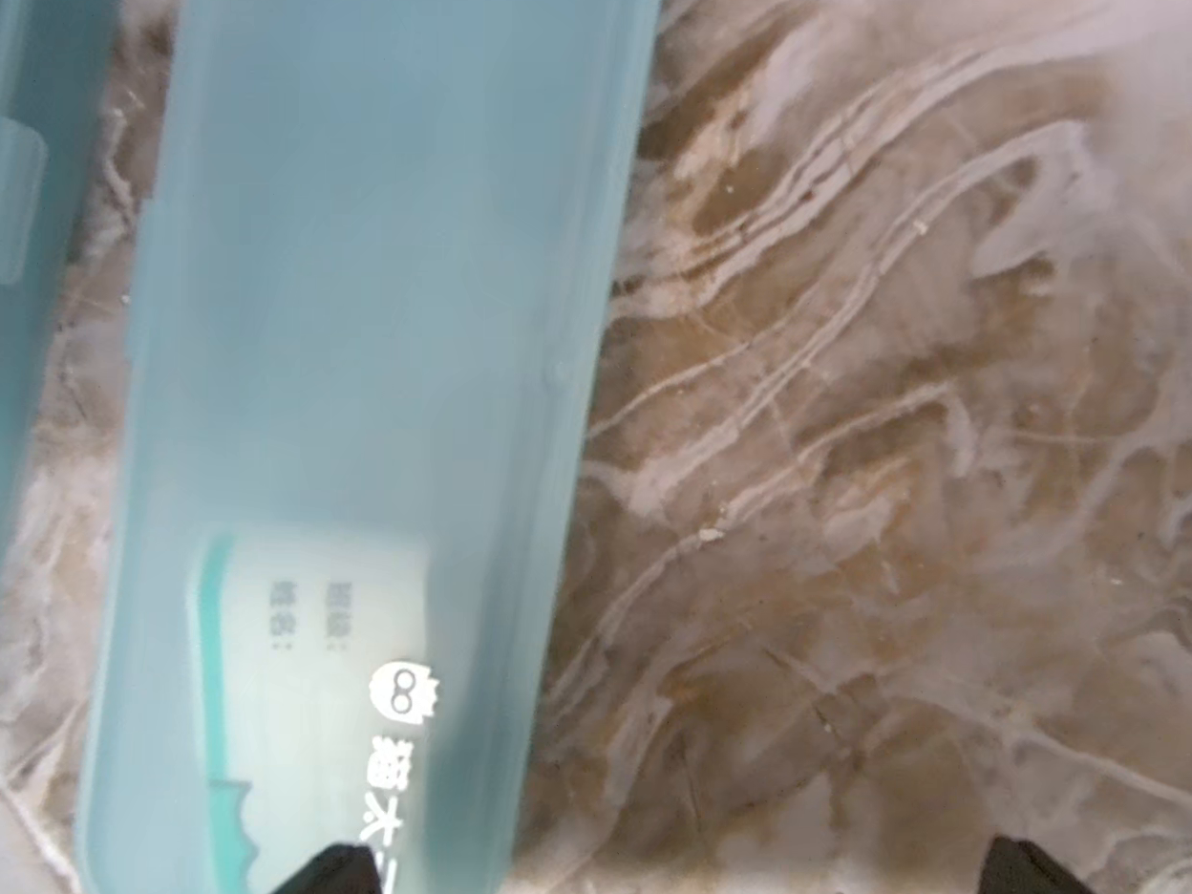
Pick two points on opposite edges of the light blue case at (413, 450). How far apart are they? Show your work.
Real span ≈ 7.5 cm
Edge pixels: (131, 401), (574, 479)
Apparent span = √((574 - 131)² + (479 - 401)²) = 450 px
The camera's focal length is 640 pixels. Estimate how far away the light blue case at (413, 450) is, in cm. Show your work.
Depth = focal length · real span / apparent span = 640 · 7.5 / 450 = 10.7 cm
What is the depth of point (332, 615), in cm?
10.7
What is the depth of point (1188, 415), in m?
0.119
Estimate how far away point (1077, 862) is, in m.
0.125
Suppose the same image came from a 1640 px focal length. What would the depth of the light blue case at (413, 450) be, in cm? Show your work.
Depth = focal length · real span / apparent span = 1640 · 7.5 / 450 = 27.3 cm
